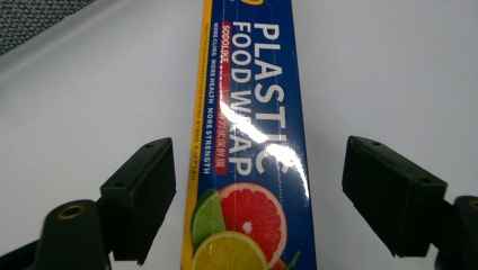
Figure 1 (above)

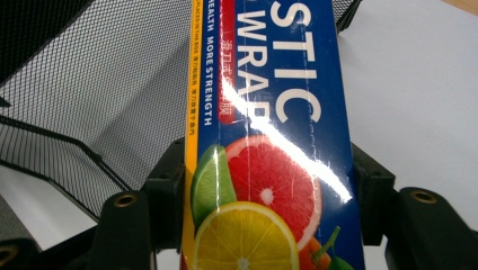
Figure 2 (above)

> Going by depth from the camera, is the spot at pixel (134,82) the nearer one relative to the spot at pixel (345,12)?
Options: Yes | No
No
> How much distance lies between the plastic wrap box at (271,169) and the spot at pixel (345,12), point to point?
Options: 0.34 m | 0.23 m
0.23 m
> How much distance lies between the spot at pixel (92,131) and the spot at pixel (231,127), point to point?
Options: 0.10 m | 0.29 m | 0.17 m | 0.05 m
0.29 m
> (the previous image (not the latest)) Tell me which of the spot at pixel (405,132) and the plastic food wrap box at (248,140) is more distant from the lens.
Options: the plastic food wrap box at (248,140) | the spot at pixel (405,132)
the spot at pixel (405,132)
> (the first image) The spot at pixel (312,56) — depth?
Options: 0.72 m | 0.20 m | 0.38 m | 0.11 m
0.20 m
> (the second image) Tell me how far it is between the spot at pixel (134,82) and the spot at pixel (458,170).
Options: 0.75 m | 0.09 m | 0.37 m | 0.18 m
0.37 m
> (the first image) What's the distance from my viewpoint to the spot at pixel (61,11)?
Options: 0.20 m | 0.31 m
0.20 m
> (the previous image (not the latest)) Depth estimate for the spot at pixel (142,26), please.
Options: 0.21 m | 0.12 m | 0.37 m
0.21 m
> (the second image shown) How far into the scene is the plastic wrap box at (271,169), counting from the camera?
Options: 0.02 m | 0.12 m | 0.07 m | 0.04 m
0.07 m
